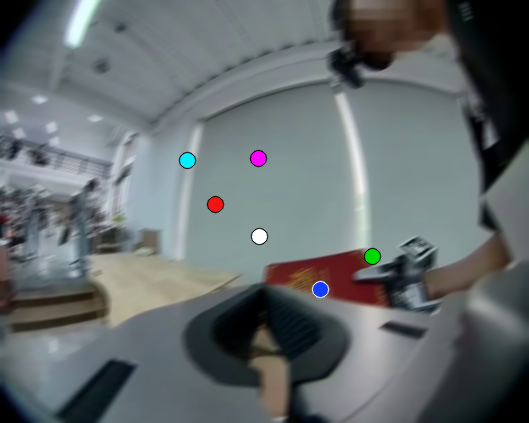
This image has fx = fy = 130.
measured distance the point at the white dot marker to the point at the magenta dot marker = 0.720 m
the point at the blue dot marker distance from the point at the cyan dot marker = 1.838 m
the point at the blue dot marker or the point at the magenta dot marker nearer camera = the point at the blue dot marker
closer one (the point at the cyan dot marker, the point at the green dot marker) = the point at the green dot marker
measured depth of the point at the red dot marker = 1.326 m
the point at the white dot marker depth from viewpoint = 1.113 m
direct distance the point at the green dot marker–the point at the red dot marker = 1.449 m
